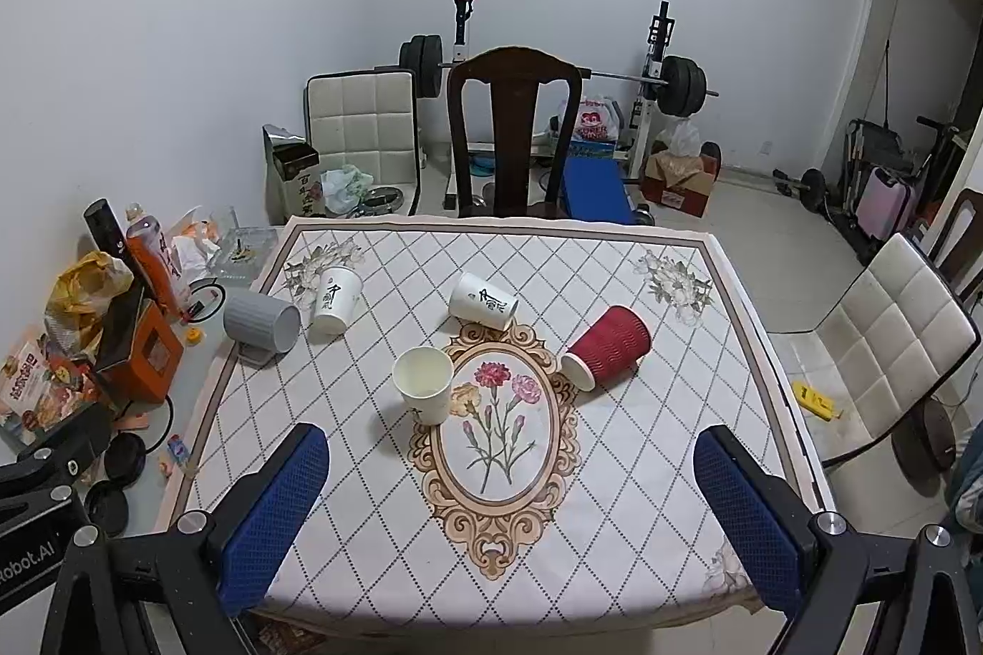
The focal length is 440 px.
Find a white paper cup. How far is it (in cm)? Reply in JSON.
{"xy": [483, 301], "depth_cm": 64.7}
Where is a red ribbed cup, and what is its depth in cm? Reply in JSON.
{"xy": [607, 347], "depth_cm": 58.4}
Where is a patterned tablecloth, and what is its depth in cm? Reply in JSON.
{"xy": [621, 495], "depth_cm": 49.9}
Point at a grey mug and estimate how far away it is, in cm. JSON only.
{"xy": [261, 323], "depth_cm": 57.0}
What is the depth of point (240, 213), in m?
1.053
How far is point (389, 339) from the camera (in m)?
0.658
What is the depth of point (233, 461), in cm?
48.6
